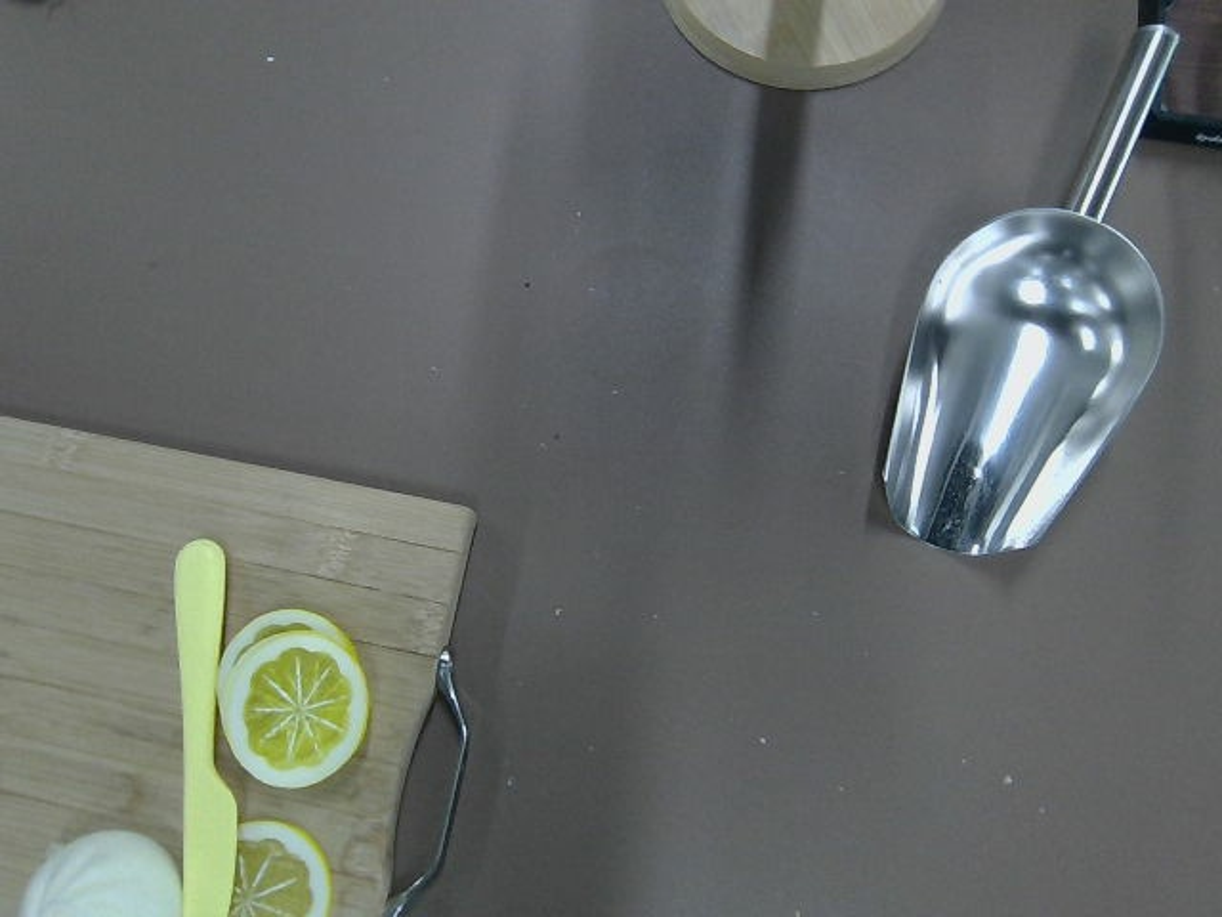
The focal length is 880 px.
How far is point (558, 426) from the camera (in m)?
0.408
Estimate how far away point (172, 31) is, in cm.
45.8
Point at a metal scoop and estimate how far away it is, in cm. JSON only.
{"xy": [1037, 339], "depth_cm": 38.0}
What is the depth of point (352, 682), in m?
0.353
